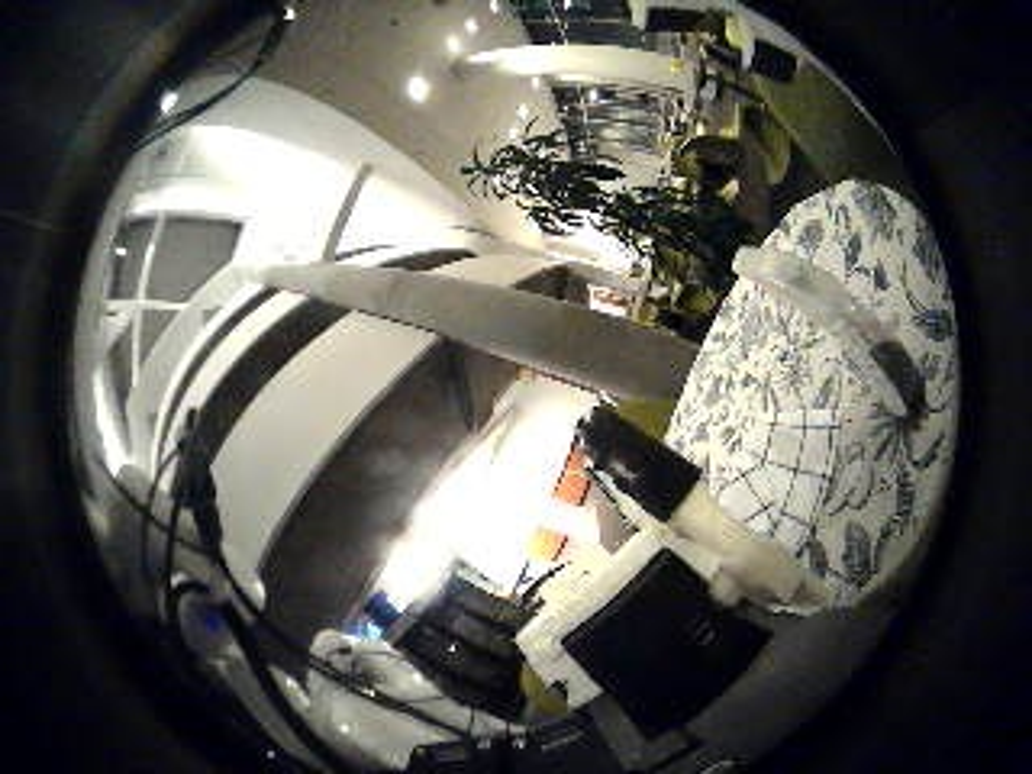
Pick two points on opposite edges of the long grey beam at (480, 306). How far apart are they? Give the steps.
Actual size ~ 59.0 cm
Opposite edges: (468, 346), (487, 284)
Size in the image = sqrt((487 - 468)**2 + (346 - 284)**2) = 65 px
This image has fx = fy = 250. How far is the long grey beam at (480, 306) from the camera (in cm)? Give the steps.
Depth = focal length * actual size / size in the image = 250 * 59.0 / 65 = 226.9 cm
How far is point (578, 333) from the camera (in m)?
1.84
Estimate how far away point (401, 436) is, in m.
2.23
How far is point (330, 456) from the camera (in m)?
1.47
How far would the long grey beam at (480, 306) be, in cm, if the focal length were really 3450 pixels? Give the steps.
Depth = focal length * actual size / size in the image = 3450 * 59.0 / 65 = 3131.5 cm
